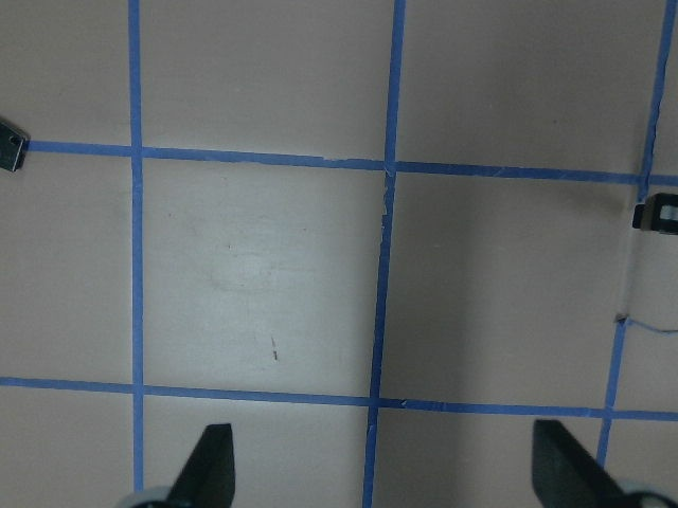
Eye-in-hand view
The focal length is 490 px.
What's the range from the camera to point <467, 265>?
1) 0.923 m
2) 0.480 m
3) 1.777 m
2
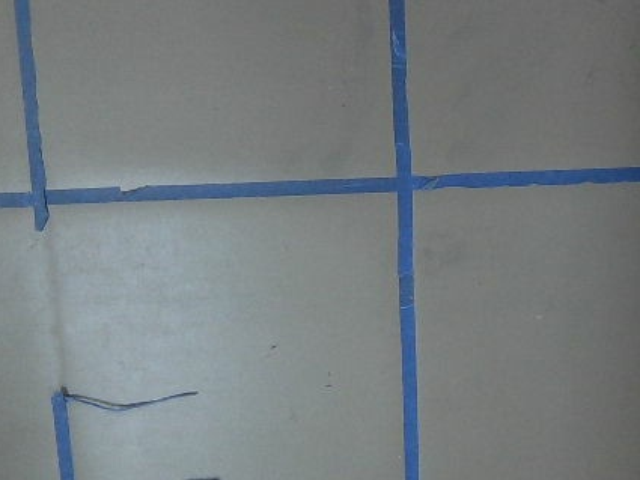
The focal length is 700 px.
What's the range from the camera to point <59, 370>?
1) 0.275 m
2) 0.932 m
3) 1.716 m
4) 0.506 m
4
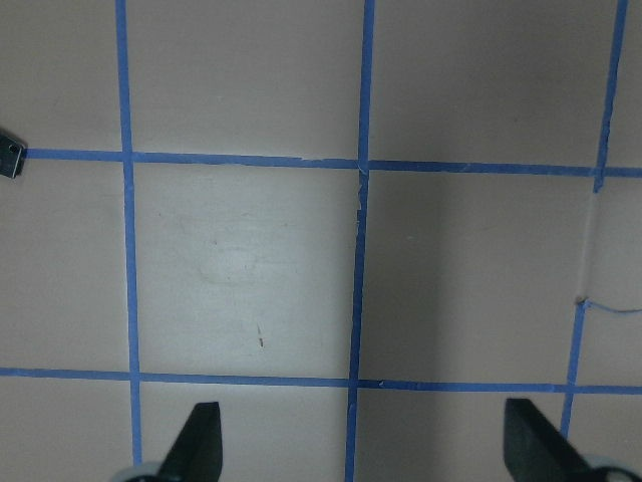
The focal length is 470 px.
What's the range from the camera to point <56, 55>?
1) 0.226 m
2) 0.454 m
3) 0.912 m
2
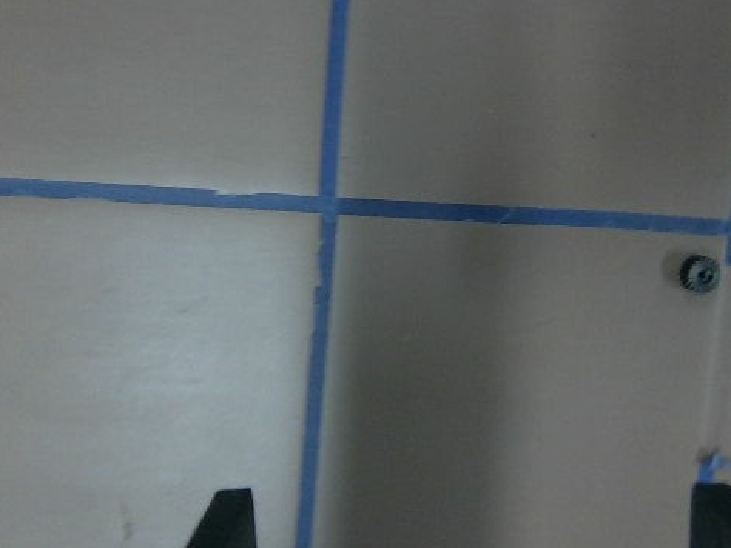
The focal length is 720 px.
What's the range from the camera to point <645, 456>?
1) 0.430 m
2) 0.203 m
1
